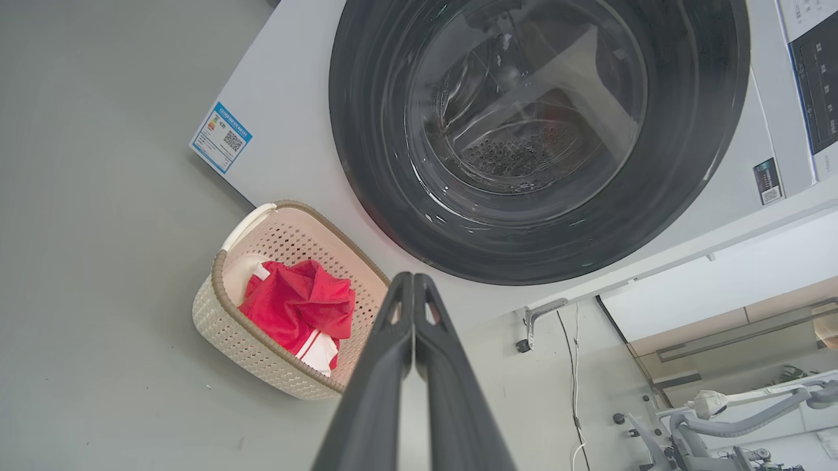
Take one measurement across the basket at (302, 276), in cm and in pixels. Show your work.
True span: about 22.4 cm
Endpoints: (254, 374), (329, 223)
Span in pixels = sqrt((329 - 254)^2 + (374 - 223)^2) = 169 px
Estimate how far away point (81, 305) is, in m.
0.329
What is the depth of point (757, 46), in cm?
29.7
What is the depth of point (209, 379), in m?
0.392
